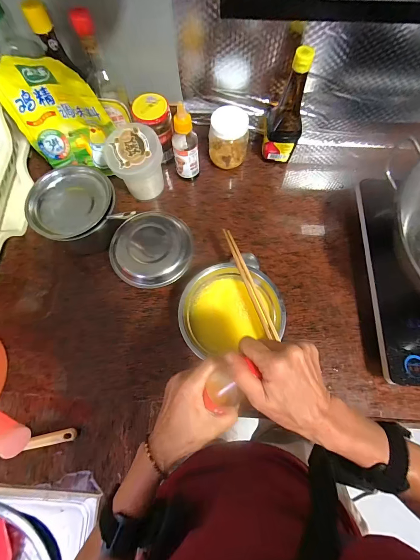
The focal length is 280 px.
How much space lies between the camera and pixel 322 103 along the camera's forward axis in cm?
56.4

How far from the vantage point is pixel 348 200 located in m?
0.583

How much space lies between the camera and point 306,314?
0.516 meters

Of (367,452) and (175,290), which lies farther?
(175,290)

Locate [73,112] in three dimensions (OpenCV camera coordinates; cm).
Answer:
(-25.4, -31.2, 51.6)

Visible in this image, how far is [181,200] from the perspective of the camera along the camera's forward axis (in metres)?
0.597

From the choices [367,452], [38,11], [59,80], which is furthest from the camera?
[59,80]

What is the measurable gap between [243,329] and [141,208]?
33.3cm

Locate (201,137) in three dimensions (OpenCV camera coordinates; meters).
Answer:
(-0.018, -0.316, 0.616)

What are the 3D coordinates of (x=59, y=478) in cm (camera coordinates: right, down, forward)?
(-23.8, 31.3, 43.7)

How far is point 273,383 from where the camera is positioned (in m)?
0.253

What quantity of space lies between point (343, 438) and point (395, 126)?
66.4 cm

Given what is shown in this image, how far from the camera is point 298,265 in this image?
549mm

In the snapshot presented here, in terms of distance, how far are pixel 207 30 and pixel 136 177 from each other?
0.387 meters

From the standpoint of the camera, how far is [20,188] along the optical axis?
60.2 centimetres

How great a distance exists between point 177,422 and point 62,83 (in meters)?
0.544

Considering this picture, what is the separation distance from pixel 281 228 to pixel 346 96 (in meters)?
0.282

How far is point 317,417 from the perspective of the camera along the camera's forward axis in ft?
0.856

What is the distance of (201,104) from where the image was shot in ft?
1.894

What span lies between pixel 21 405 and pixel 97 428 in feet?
0.448

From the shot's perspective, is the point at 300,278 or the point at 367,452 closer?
the point at 367,452

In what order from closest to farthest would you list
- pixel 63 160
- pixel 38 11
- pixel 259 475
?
pixel 259 475 → pixel 38 11 → pixel 63 160

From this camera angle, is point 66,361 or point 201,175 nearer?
point 66,361
